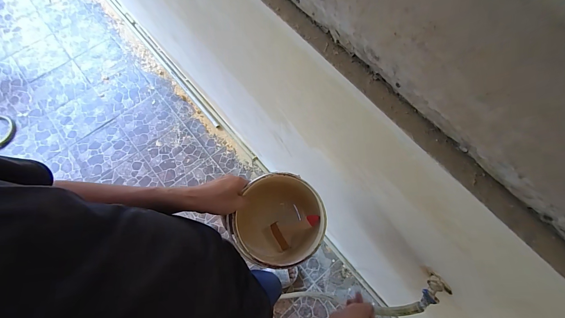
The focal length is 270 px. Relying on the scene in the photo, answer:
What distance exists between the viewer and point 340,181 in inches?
26.97

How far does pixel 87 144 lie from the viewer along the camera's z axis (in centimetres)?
162.0

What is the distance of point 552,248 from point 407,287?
59.5 centimetres

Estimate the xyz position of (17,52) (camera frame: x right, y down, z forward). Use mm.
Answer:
(-1805, -727, 1882)

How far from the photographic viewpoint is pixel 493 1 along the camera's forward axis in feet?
0.69

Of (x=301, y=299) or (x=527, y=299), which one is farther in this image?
(x=301, y=299)

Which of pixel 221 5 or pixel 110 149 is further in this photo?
pixel 110 149

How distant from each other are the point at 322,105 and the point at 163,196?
31.7cm

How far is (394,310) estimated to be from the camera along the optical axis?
2.046ft

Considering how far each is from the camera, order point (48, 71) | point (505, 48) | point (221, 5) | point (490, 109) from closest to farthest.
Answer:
point (505, 48) < point (490, 109) < point (221, 5) < point (48, 71)

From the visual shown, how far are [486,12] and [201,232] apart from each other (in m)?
0.43

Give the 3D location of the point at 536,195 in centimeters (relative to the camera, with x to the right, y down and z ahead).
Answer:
(28.9, 4.2, 29.5)

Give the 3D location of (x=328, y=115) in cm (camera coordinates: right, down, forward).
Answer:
(8.8, -8.3, 51.1)

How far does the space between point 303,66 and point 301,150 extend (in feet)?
1.20

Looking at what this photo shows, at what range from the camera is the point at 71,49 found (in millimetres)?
1865

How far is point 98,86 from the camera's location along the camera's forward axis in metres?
1.76

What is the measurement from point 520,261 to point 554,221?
7.2 centimetres

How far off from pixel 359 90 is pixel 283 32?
16.4 cm

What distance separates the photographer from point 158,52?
5.973 ft

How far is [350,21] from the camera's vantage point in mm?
351

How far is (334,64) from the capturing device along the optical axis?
39.4 centimetres

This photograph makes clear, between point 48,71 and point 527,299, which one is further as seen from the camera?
point 48,71

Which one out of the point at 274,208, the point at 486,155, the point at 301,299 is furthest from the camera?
the point at 301,299
